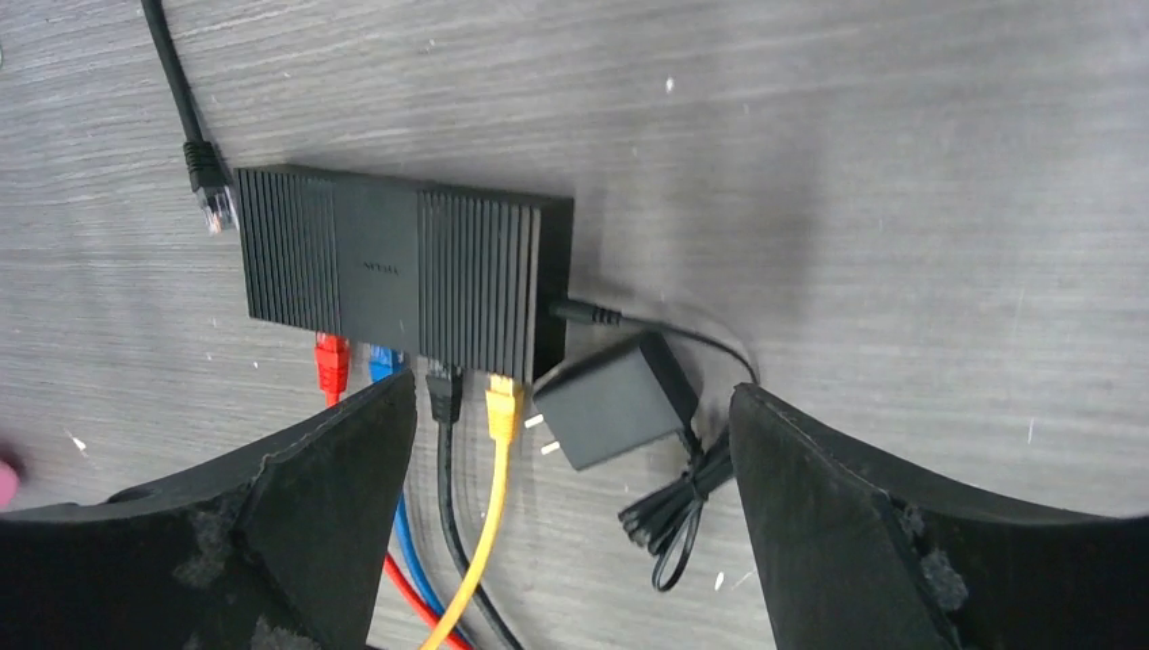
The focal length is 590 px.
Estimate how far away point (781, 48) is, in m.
0.179
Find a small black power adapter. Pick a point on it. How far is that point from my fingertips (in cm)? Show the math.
Where the fingertips would meet: pixel (565, 393), depth: about 14.9 cm
Small black power adapter: pixel (615, 400), depth: about 20.8 cm
Forward = object depth - fingertip depth = 20.8 - 14.9 = 5.9 cm
Right of the fingertips: about 1.6 cm
Down from the fingertips: about 0.9 cm
Total distance = sqrt(forward^2 + right^2 + down^2) = sqrt(5.9^2 + 1.6^2 + 0.9^2) = 6.2 cm
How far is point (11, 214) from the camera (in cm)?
34.4
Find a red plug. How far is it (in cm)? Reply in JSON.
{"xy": [332, 348], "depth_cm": 26.1}
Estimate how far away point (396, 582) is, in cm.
29.4
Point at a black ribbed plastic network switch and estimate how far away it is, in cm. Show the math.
Location: (416, 267)
Opposite edges: (390, 346), (409, 180)
Apparent size = sqrt((409 - 390)^2 + (346 - 180)^2) = 167 px
Physical size: about 6.6 cm
Distance from the camera = focal length * physical size / apparent size = 590 * 6.6 / 167 = 23.3 cm
